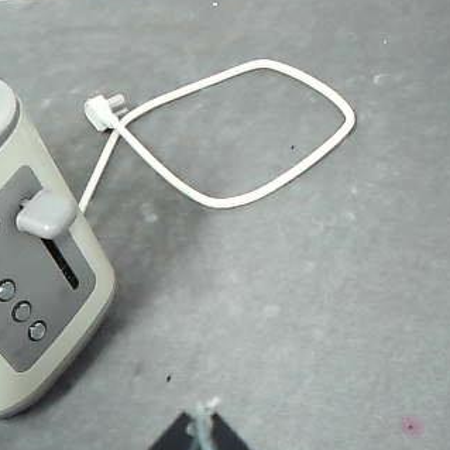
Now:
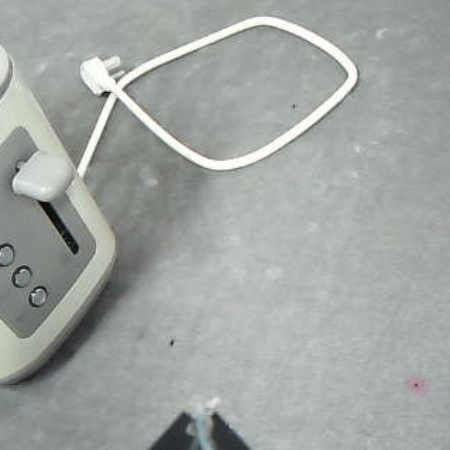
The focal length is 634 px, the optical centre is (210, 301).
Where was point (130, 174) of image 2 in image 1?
[130, 209]
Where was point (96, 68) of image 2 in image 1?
[100, 105]
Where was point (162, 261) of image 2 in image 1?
[161, 297]
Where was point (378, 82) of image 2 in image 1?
[375, 126]
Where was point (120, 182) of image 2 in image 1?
[120, 217]
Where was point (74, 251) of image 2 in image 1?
[73, 286]
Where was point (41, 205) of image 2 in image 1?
[43, 241]
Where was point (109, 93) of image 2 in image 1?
[112, 130]
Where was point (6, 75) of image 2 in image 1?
[13, 116]
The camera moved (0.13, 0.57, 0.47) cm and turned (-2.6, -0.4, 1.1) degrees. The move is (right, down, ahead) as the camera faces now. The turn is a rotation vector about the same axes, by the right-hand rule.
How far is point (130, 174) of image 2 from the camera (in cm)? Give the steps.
Same point in image 1: (130, 209)
Lens distortion: small
With the camera's turn undone = (130, 209) rotated by (2.6, 0.4, -1.1) degrees = (132, 181)
Disparity in y = 181 - 174 = 7 px, too small to triangulate
Depth ≈ 54.1 cm
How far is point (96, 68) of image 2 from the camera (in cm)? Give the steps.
Same point in image 1: (100, 105)
Lens distortion: small
With the camera's turn undone = (100, 105) rotated by (2.6, 0.4, -1.1) degrees = (99, 75)
Disparity in y = 75 - 68 = 7 px, too small to triangulate
Depth ≈ 60.4 cm
